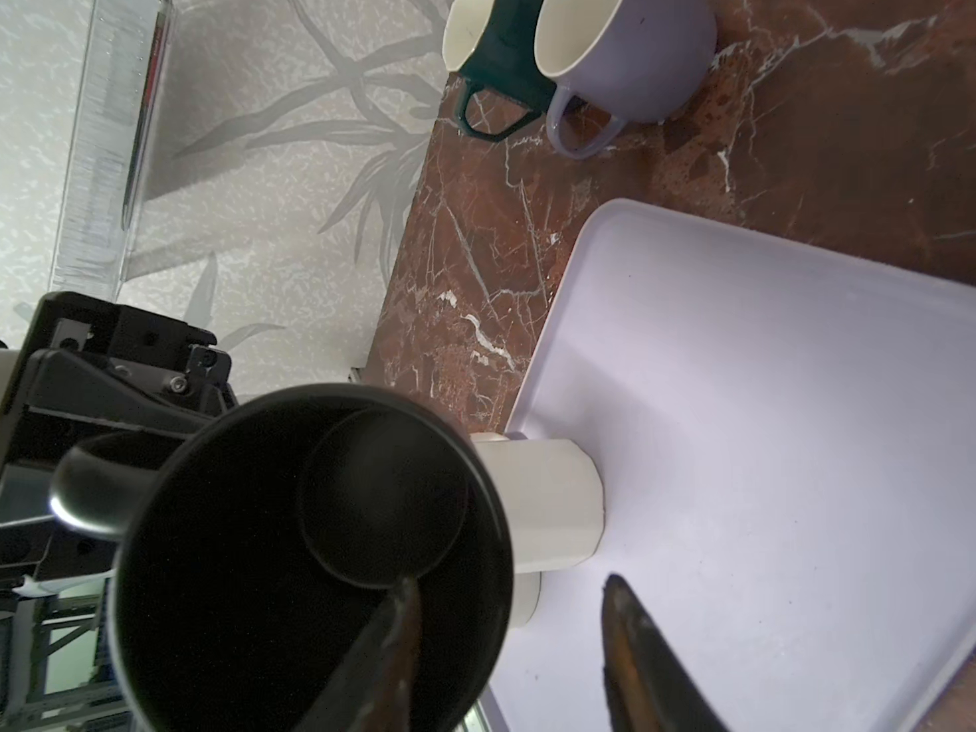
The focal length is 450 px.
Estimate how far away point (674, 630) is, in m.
0.251
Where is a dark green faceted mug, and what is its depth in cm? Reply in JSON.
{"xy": [487, 49], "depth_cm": 32.3}
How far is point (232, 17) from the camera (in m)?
0.569
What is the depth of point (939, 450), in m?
0.174
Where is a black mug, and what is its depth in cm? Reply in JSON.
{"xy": [216, 663], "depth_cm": 10.2}
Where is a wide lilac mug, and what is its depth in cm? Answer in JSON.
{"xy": [624, 38], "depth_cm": 25.2}
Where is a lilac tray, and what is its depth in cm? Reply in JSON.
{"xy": [850, 431], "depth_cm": 19.8}
